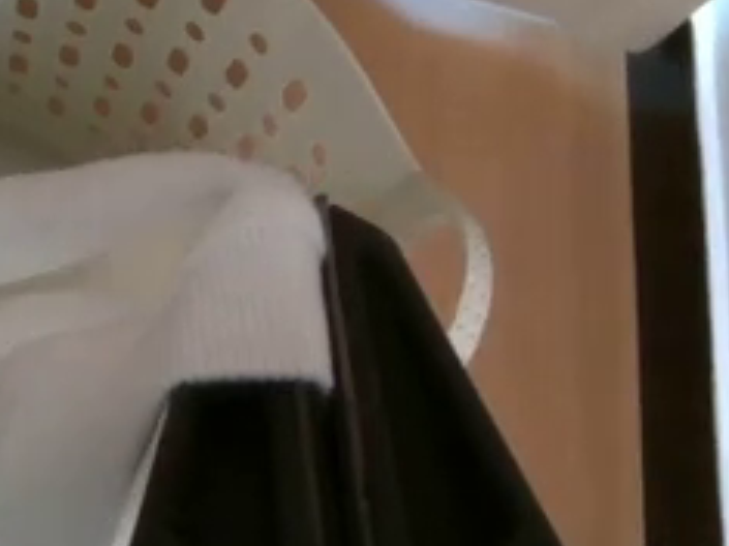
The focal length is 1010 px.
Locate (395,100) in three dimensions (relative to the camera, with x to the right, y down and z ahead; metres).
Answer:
(0.025, -0.153, 0.910)

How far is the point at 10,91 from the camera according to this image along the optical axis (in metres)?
0.652

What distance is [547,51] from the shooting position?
3.277ft

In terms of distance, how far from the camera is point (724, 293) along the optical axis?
0.857m

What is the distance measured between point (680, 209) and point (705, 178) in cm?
3.6

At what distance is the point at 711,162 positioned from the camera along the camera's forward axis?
2.944ft

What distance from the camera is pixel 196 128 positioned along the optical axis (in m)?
0.608

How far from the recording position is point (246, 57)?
551 millimetres

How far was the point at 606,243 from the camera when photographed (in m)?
0.953

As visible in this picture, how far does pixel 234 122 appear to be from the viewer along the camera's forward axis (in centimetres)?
57.8

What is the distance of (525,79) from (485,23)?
0.065 metres

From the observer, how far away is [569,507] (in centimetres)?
85.2

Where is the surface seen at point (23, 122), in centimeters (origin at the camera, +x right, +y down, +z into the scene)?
(-23.4, -10.3, 66.8)

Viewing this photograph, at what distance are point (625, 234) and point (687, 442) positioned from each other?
20.6 centimetres

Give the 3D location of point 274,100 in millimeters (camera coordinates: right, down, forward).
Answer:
(-50, -94, 548)
